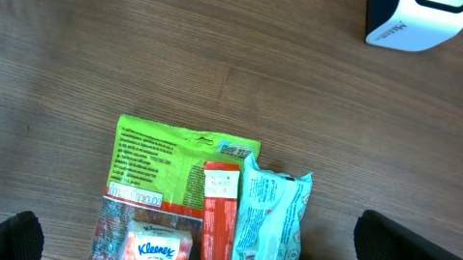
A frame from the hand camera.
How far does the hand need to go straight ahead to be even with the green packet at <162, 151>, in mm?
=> 173 millimeters.
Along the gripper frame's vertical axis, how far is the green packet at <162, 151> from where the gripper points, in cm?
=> 8.1 centimeters down.
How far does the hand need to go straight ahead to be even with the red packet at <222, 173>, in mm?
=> 166 millimeters.
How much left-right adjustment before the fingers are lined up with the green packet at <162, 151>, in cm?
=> 3.4 centimeters left.
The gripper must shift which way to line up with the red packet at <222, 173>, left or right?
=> Right.
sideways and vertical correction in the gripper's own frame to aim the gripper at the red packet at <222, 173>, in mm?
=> 21 millimeters right / 101 millimeters down.
